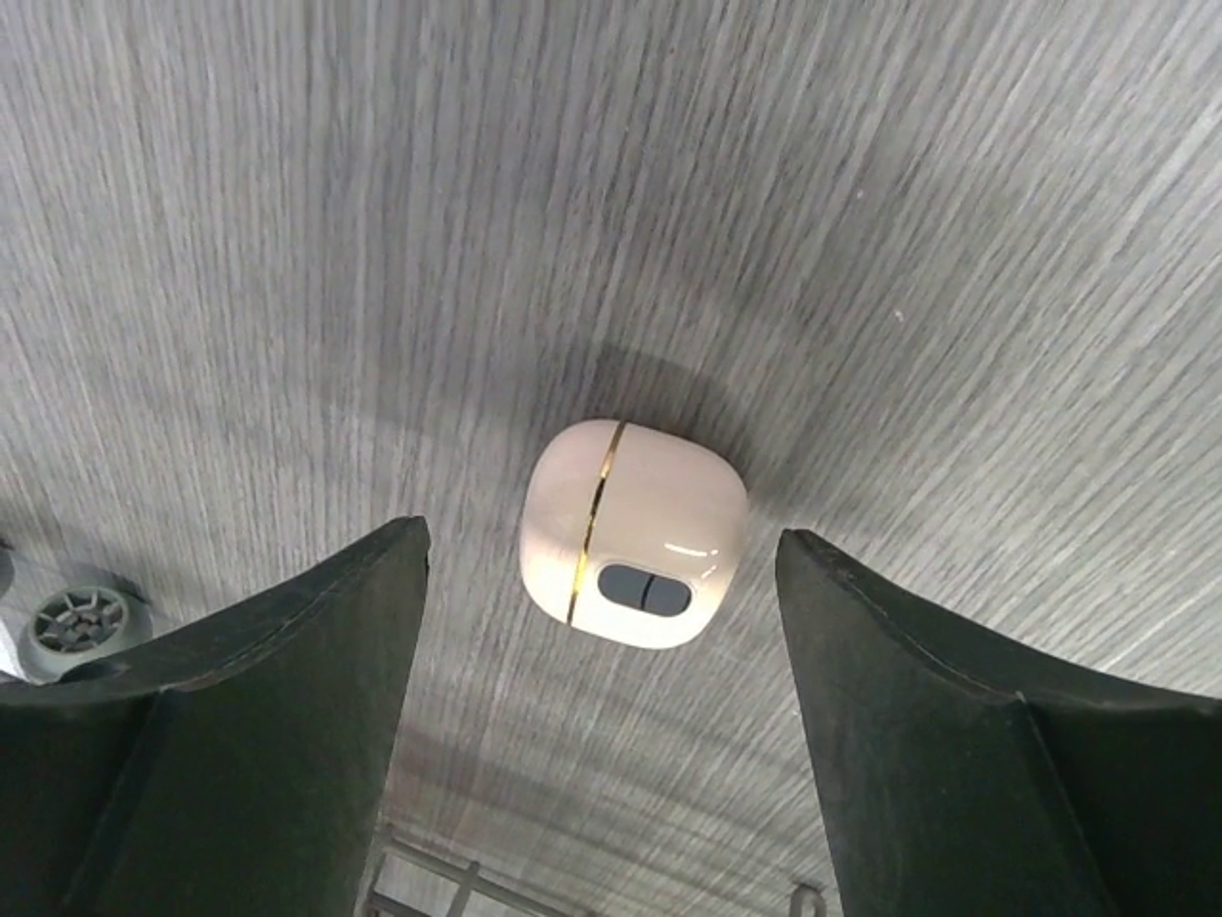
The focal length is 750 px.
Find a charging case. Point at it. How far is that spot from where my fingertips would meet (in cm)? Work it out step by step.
Where the fingertips would meet: at (599, 548), depth ≈ 14.9 cm
Charging case: at (634, 516), depth ≈ 13.8 cm
Forward = object depth - fingertip depth = 13.8 - 14.9 = -1.1 cm
Right of the fingertips ≈ 0.7 cm
Down from the fingertips ≈ -0.7 cm
Total distance = √(forward² + right² + down²) = √((-1.1)² + 0.7² + (-0.7)²) = 1.5 cm
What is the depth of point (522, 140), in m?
0.12
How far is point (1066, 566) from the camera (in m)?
0.15
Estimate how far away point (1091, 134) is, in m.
0.10
